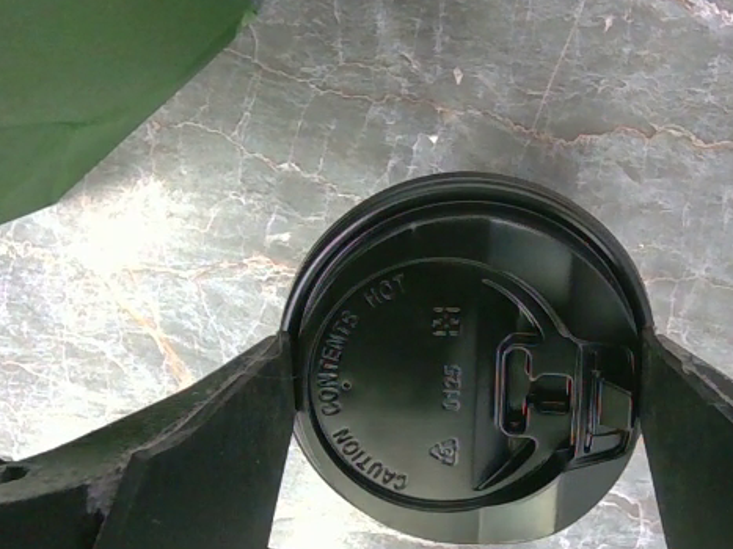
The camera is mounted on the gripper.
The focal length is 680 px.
**Not the pixel distance, the real one: how far is the spot at pixel column 401, row 281 from the spot at pixel column 154, row 225 (metres)? Reply in plain English.**
Between the spot at pixel column 401, row 281 and the spot at pixel column 154, row 225, the distance is 0.157 m.

**What's the camera's distance to the spot at pixel column 164, row 341 (metres)? Reply in plain English.**
The depth of the spot at pixel column 164, row 341 is 0.286 m.

**What distance separates the spot at pixel column 471, row 192 from the camera (metres)? Reply in plain English.**
In camera coordinates, the spot at pixel column 471, row 192 has a depth of 0.141 m.

**Quick one: depth of the spot at pixel column 192, row 109 (metres)? Reply in plain English.**
The range from the camera to the spot at pixel column 192, row 109 is 0.260 m.

